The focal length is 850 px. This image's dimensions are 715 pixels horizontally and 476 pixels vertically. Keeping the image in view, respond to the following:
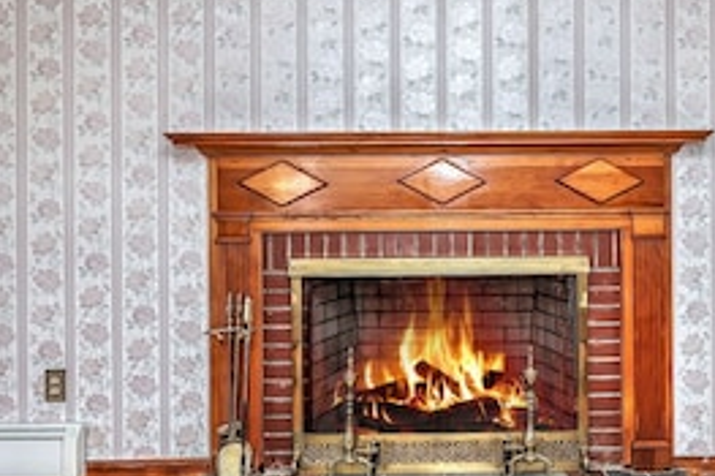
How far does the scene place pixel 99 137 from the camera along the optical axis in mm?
3532

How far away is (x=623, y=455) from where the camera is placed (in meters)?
3.35

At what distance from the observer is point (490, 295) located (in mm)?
3491

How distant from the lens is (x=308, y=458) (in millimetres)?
3482

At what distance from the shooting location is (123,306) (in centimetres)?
355

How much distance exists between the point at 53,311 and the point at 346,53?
1.55 metres

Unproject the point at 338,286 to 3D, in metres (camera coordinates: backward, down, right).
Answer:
(-3.54, 0.20, -0.06)

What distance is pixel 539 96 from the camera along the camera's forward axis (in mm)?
3341

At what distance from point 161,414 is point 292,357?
566 mm

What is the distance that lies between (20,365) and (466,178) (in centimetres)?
191

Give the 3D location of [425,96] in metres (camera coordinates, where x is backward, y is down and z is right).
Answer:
(-3.39, -0.57, 0.28)

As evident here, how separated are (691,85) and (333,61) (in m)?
1.46

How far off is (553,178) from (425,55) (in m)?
0.71

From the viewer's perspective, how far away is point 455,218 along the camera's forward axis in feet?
11.0

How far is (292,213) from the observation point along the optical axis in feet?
11.2

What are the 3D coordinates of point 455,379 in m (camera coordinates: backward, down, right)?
(-3.56, 0.59, 0.42)

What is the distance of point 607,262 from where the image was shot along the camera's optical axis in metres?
3.33

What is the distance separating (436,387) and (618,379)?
748 millimetres
